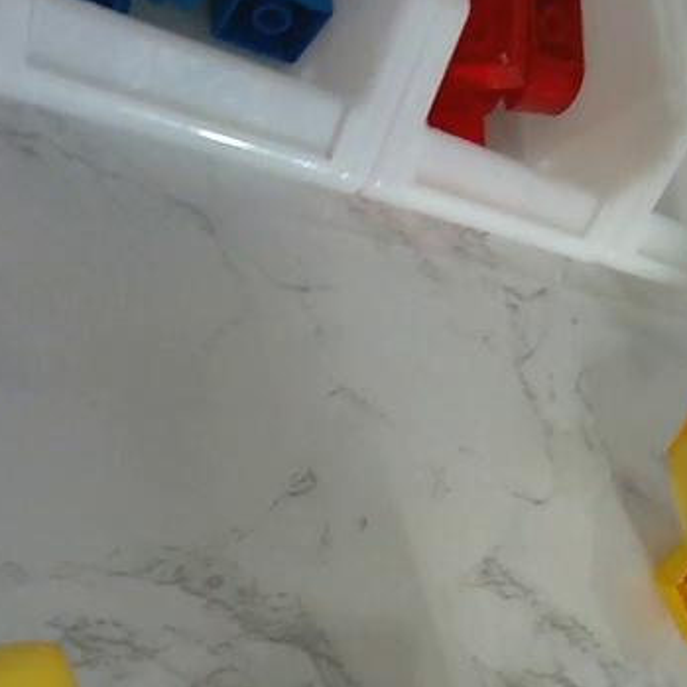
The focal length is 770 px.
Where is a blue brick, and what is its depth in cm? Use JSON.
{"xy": [268, 16], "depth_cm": 27.0}
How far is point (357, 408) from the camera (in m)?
0.282
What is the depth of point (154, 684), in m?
0.221
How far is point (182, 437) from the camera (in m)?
0.240
